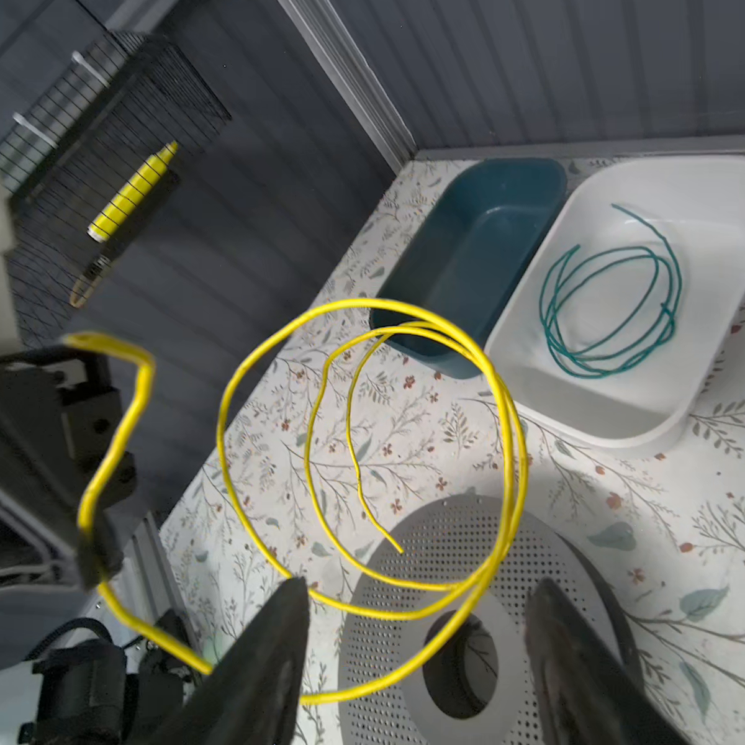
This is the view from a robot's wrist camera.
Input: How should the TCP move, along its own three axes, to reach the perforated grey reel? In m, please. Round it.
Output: right 0.02, then down 0.22, then forward 0.09
